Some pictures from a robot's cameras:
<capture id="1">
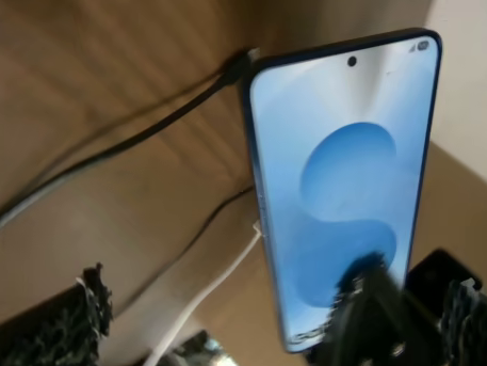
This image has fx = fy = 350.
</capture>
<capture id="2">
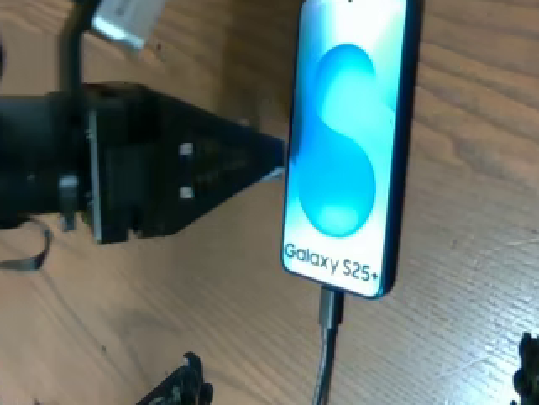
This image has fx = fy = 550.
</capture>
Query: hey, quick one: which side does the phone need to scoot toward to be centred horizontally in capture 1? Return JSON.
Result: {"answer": "left"}
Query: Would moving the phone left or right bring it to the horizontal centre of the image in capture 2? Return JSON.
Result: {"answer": "left"}
